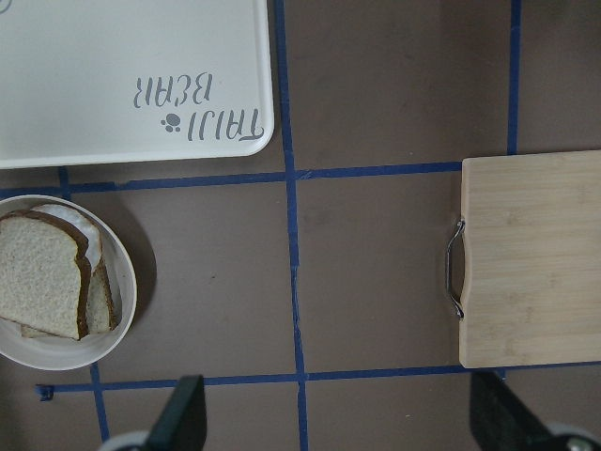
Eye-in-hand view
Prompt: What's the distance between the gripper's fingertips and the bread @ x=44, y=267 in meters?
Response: 0.394

